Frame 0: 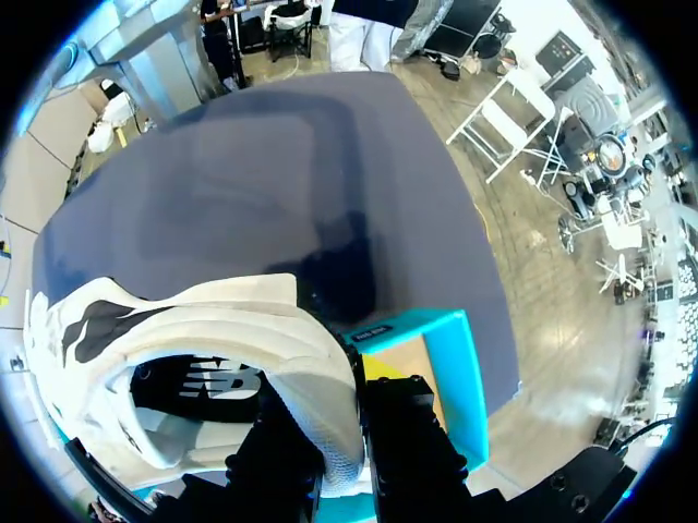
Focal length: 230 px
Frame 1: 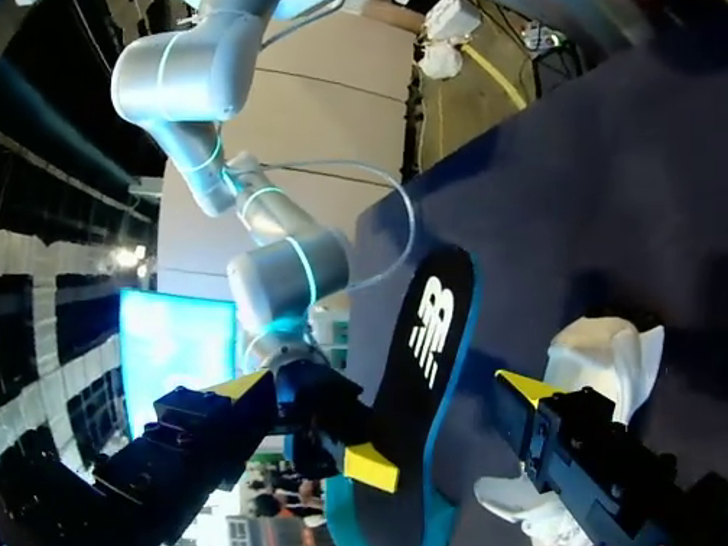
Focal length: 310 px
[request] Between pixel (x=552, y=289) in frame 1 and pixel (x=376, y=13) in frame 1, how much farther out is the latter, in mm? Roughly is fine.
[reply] 1715
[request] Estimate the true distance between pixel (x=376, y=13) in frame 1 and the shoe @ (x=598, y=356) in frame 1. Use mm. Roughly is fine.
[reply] 3039
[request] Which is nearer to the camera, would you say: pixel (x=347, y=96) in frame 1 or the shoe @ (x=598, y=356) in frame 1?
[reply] shoe @ (x=598, y=356) in frame 1
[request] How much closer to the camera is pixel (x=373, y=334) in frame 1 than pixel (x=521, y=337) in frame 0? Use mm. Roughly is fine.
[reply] 463
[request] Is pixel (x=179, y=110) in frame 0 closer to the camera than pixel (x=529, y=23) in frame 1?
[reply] yes
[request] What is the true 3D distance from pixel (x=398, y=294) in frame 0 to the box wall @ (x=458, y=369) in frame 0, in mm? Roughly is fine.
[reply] 169
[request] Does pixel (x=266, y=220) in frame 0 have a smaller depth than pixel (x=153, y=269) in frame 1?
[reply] yes
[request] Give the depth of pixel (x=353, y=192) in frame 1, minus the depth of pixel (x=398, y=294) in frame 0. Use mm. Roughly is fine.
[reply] 1857
